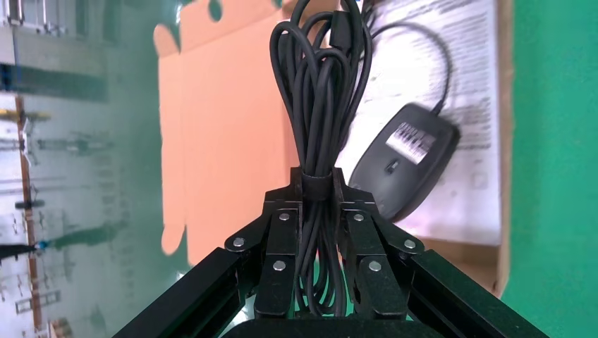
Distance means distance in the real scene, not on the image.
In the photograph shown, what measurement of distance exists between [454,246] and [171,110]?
0.37 meters

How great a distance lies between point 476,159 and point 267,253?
0.19 metres

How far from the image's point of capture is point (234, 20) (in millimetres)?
313

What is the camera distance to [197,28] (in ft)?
1.18

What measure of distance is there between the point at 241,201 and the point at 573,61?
0.29m

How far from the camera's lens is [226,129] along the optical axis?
1.103 feet

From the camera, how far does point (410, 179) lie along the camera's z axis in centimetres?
23.7

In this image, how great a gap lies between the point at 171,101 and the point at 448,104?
1.105ft

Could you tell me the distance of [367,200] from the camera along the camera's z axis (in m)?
0.14

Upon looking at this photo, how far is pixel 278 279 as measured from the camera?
8.9 cm

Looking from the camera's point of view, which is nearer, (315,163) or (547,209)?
(315,163)

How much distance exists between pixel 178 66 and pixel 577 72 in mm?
392

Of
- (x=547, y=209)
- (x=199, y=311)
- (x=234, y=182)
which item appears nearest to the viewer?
(x=199, y=311)

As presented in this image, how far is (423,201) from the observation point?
0.819 feet

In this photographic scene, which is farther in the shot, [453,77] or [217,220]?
[217,220]

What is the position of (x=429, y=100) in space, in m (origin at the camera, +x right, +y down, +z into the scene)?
(0.101, -0.057, 0.239)

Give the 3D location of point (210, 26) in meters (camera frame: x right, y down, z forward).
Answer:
(-0.100, -0.164, 0.342)

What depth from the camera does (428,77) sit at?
238mm

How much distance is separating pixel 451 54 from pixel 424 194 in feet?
0.35

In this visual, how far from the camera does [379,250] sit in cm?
10.1

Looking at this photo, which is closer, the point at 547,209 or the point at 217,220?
the point at 547,209

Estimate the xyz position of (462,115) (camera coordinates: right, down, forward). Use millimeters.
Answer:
(120, -42, 225)

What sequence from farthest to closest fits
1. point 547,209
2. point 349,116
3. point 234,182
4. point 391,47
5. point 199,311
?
1. point 234,182
2. point 391,47
3. point 547,209
4. point 349,116
5. point 199,311
